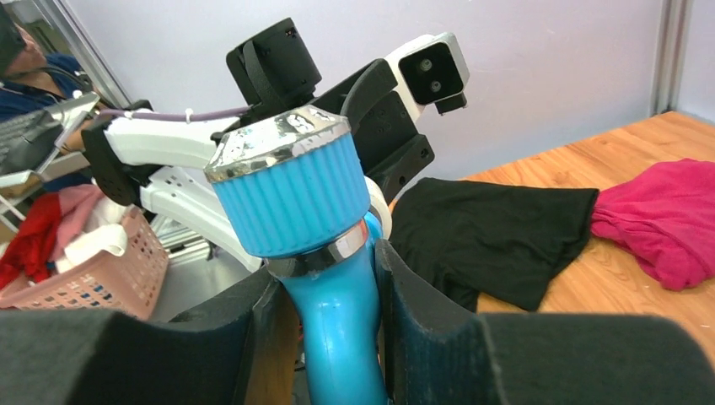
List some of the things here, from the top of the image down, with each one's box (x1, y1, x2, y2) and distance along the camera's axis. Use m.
1. pink cloth: [592, 159, 715, 290]; 0.475 m
2. black folded cloth: [390, 178, 599, 311]; 0.574 m
3. pink cloth: [50, 184, 104, 262]; 0.694 m
4. red cloth: [0, 185, 103, 289]; 0.669 m
5. white cloth: [55, 197, 132, 273]; 0.649 m
6. pink plastic laundry basket: [0, 208, 169, 320]; 0.664 m

